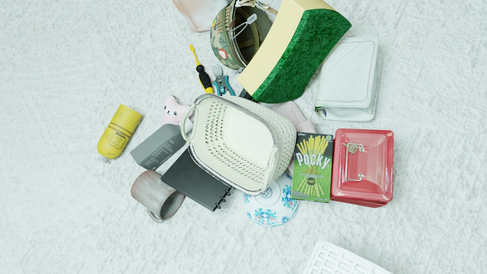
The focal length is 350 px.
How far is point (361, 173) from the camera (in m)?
0.722
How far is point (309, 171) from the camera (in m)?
0.755
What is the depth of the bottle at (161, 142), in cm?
93.2
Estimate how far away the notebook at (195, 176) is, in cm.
87.7
